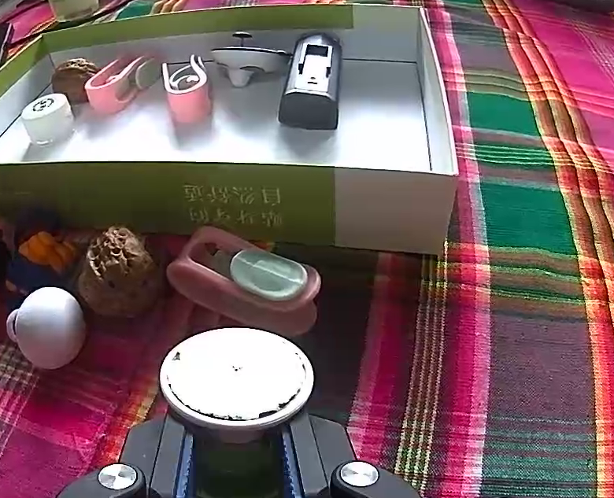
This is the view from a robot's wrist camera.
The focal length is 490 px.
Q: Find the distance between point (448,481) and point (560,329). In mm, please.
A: I'd say 64 mm.
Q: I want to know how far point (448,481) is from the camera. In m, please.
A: Estimated at 0.12 m.
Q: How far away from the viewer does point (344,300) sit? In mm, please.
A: About 156 mm from the camera.
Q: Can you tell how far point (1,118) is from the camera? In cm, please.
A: It's 24 cm away.
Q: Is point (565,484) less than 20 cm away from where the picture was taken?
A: yes
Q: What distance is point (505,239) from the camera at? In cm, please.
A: Depth: 17 cm.
